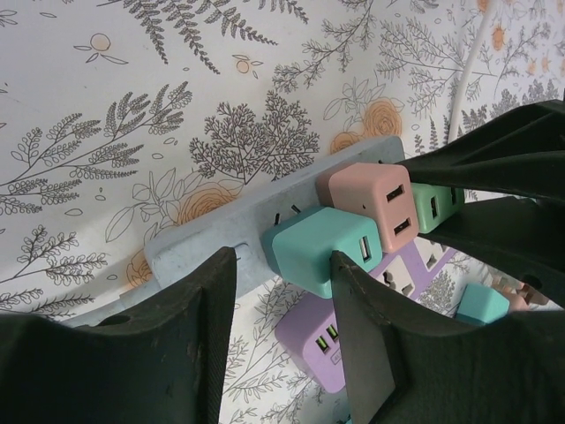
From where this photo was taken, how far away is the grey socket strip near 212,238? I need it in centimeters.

The depth is 17.0 cm.

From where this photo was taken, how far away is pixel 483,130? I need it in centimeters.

The depth is 18.3 cm.

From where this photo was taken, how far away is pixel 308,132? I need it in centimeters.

The depth is 22.6 cm.

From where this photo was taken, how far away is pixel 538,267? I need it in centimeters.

The depth is 14.8 cm.

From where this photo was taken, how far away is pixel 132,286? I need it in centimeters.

The depth is 18.0 cm.

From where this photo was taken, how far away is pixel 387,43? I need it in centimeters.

The depth is 25.5 cm.

